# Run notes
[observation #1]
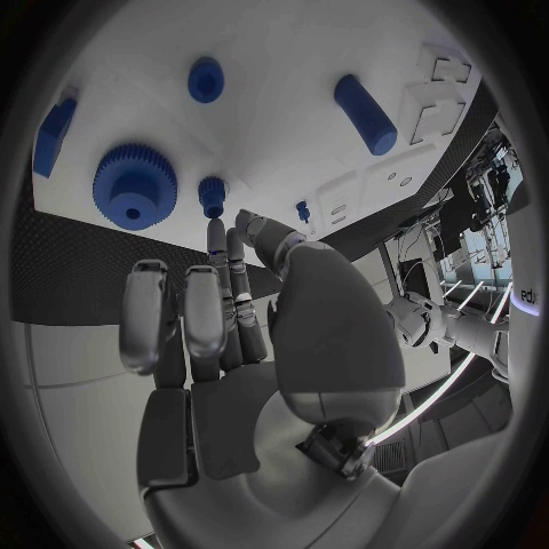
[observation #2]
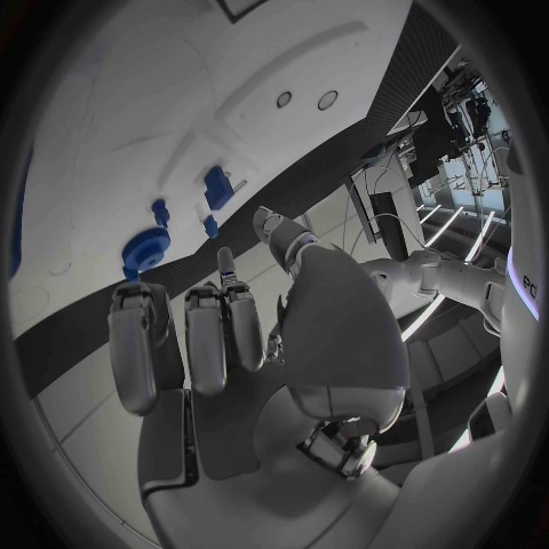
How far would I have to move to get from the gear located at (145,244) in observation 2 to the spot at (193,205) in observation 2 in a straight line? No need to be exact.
About 65 millimetres.
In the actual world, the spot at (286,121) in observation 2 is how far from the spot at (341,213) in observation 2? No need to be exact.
About 1328 millimetres.
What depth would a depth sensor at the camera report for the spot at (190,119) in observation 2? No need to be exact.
About 68 millimetres.
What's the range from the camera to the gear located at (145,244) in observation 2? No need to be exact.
About 137 millimetres.
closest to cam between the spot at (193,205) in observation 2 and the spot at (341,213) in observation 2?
The spot at (193,205) in observation 2.
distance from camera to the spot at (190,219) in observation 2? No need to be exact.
About 189 millimetres.
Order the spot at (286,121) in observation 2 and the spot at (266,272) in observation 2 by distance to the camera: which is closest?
The spot at (286,121) in observation 2.
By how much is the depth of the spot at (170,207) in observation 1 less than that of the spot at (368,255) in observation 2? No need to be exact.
1184 millimetres.
